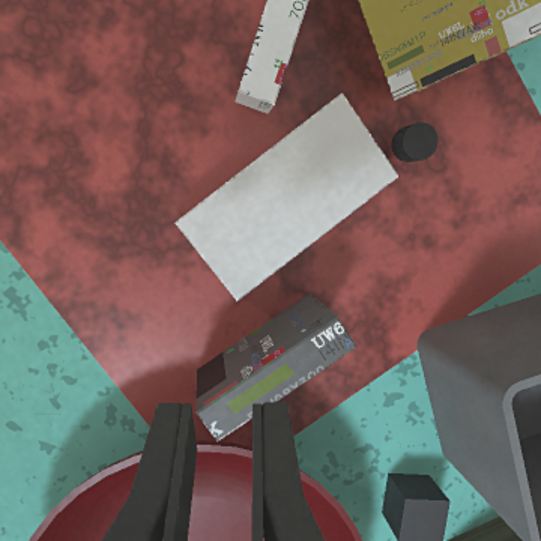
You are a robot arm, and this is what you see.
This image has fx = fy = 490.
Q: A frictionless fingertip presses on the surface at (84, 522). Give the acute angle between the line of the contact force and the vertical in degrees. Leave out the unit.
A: 41
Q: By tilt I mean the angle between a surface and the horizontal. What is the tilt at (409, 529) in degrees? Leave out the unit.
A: 1
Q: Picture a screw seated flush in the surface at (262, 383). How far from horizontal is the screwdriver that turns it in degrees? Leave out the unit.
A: 90
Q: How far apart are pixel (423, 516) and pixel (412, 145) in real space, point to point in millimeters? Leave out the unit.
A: 179
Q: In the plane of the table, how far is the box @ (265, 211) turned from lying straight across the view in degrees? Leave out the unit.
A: 37
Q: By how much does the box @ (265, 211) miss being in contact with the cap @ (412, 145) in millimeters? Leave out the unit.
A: 11
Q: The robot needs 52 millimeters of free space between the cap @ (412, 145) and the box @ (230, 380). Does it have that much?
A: yep
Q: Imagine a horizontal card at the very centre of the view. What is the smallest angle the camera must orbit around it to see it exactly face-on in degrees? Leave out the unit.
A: 11
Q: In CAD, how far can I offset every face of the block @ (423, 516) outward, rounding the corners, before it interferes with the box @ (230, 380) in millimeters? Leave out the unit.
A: 91
